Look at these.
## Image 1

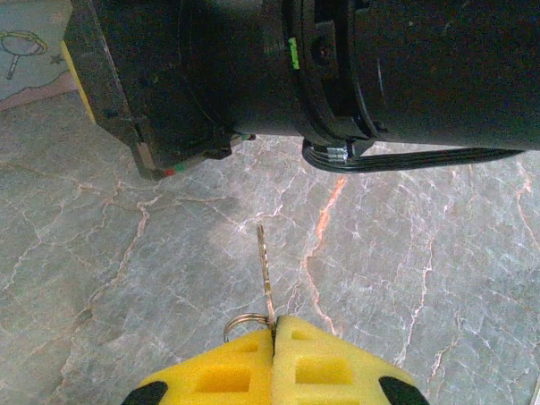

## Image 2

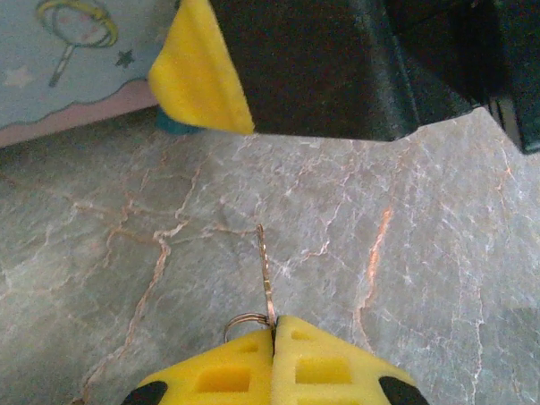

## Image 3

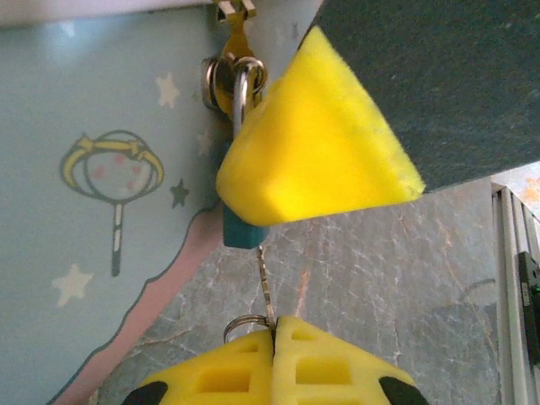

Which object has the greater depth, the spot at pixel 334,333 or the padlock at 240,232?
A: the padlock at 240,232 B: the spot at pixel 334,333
B
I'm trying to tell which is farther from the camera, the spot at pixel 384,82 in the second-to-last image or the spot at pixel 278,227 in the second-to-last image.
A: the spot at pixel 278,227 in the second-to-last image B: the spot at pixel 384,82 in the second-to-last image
A
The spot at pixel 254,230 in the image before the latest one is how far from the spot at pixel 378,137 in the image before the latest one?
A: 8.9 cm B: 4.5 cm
A
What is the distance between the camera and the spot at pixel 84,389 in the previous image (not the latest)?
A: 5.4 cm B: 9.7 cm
B
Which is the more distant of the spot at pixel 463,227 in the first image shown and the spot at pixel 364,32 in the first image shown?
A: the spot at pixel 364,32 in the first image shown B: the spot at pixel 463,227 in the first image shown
B
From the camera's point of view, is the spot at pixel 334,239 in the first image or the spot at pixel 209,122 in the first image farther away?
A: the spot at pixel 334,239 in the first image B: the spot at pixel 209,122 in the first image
A
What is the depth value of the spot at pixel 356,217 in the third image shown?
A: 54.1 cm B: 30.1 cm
B
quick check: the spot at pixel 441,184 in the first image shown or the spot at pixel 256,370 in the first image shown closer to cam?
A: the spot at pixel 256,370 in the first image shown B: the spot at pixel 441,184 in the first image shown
A
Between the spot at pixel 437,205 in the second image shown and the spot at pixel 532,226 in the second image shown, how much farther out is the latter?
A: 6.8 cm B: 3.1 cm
A
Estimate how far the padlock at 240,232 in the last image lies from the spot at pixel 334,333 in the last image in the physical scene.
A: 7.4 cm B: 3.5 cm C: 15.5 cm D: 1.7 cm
C
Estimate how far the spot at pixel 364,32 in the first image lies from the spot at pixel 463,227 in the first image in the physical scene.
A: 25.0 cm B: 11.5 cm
A
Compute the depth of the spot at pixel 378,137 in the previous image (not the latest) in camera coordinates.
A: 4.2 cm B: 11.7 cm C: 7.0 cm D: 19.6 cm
C
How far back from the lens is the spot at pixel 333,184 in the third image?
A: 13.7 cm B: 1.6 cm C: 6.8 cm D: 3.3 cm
C
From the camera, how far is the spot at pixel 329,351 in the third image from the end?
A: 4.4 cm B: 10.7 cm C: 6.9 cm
C
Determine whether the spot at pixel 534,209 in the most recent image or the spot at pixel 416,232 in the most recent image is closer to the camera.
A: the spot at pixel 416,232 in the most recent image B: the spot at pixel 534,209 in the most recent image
A
